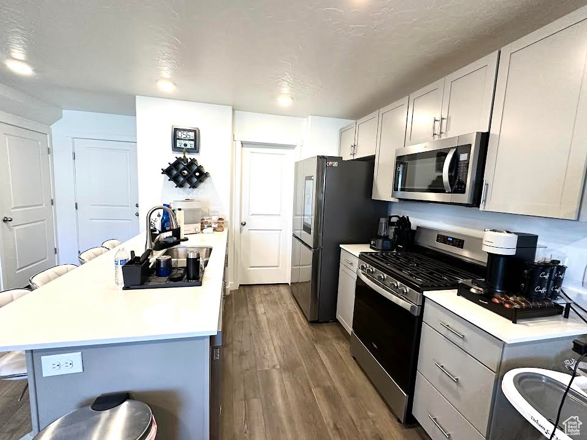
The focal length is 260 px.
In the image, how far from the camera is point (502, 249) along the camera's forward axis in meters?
1.29

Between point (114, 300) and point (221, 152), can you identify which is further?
point (221, 152)

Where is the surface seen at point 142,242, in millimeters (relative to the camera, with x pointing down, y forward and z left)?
(205, 2314, 1345)

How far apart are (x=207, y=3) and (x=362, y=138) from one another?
1.97 meters

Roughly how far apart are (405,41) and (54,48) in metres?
2.46

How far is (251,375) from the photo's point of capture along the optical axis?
2.05 meters

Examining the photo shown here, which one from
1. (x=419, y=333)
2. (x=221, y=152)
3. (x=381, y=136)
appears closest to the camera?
(x=419, y=333)

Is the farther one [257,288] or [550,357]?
[257,288]

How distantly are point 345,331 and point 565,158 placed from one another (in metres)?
2.21

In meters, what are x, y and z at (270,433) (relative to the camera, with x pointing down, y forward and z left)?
(1.29, 1.57, 0.14)

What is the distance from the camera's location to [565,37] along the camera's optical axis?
1.17 m

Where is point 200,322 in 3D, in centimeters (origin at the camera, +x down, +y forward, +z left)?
(42, 107, 38)

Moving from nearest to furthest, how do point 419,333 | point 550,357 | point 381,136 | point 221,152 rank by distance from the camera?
point 550,357
point 419,333
point 381,136
point 221,152

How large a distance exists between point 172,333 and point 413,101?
2290 mm

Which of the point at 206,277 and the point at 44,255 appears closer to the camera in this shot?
the point at 206,277

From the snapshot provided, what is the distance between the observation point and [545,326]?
3.84 feet

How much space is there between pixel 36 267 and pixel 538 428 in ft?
16.6

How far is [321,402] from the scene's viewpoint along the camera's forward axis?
5.95ft

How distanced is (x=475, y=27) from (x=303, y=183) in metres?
1.94

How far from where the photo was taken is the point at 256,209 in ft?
12.1

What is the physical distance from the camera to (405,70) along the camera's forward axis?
6.73 ft

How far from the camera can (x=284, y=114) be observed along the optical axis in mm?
3480

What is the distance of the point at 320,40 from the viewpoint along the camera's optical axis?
1671mm
